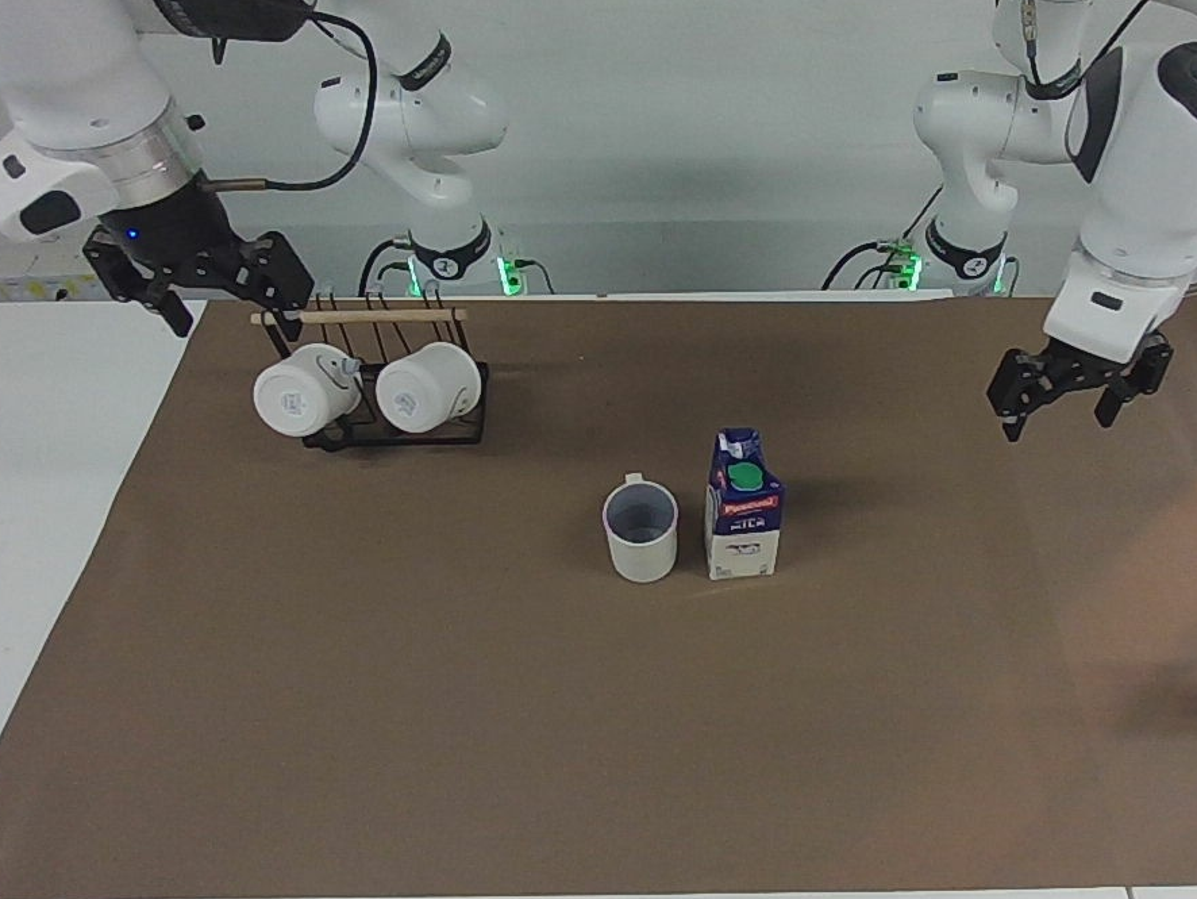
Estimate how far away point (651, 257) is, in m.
1.976
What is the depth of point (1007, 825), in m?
0.823
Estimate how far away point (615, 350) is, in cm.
118.7
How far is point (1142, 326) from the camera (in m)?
0.586
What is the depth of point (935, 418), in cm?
112.8
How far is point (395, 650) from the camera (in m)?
0.917
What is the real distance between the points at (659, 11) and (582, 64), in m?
0.180
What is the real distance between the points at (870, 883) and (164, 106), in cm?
84.1
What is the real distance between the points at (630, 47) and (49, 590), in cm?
125.7
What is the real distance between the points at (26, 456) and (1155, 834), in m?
1.384
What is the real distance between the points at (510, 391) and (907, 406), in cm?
54.5
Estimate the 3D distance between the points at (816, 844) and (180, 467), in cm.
89.2
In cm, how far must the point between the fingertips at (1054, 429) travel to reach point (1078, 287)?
20.5
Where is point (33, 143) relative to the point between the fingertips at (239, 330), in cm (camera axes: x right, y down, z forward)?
-0.8, -8.1, -20.3
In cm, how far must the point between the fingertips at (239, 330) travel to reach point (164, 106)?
22.0
